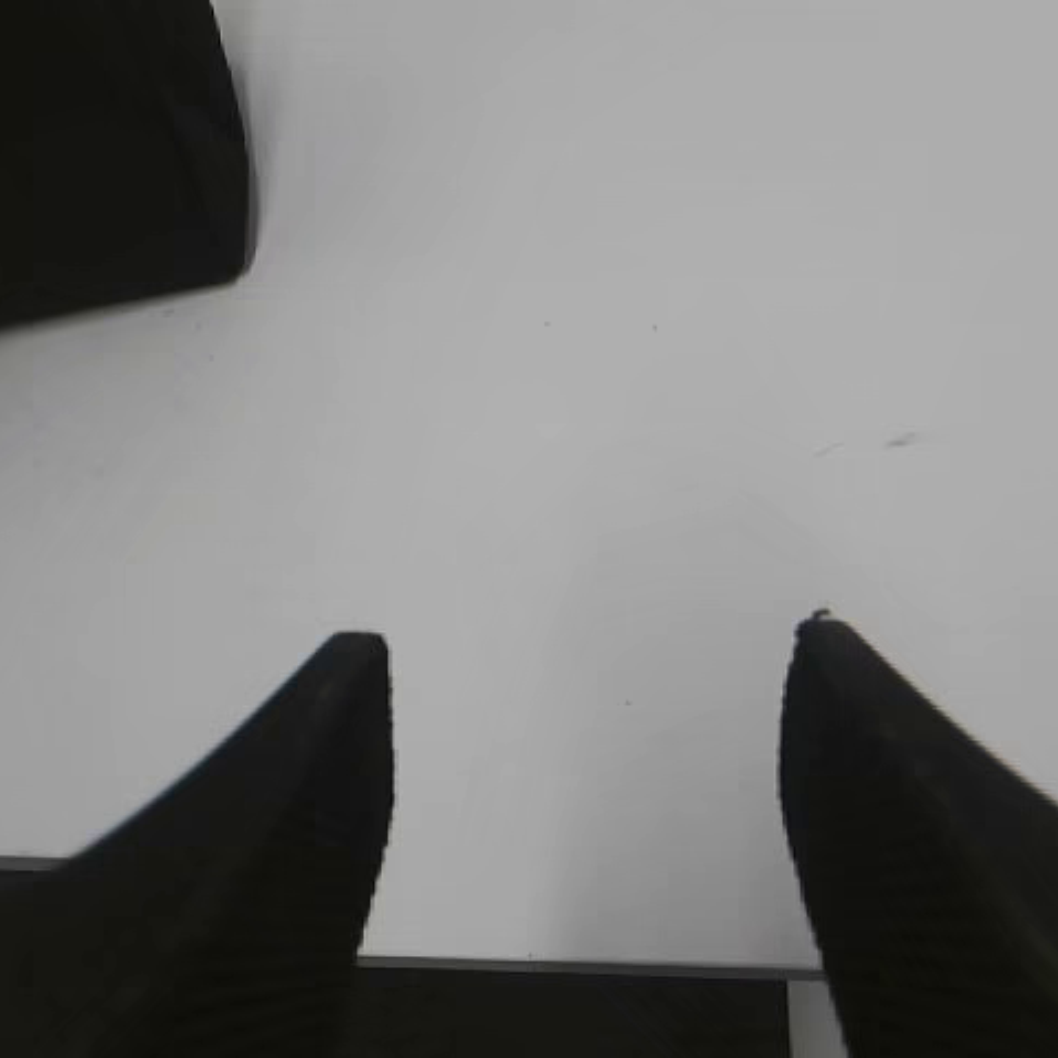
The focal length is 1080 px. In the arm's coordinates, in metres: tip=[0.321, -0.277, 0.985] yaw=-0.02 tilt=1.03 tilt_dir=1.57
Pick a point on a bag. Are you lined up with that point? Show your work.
Bag: at (84, 181)
Going straight down, the gripper lands at: (607, 1023)
Gap right in the image ≈ -0.182 m
Gap up in the image ≈ 0.269 m
Image right, in the arm's axes = (cos(yaw), sin(yaw)) = (cos(-0.02), sin(-0.02)) = (1.000, -0.020)
Image up, in the arm's axes = (-sin(yaw), cos(yaw)) = (0.020, 1.000)
Move = gap right × image right + gap up × image up = -0.182 × (1.000, -0.020) + 0.269 × (0.020, 1.000) = (-0.177, 0.273) m
Goal = tip + move = (0.321, -0.277) + (-0.177, 0.273) = (0.144, -0.004) m
Distance to move = √((-0.177)² + 0.273²) = 0.325 m
Lined up (within 0.02 m)? 0.325 ≥ 0.02, so no
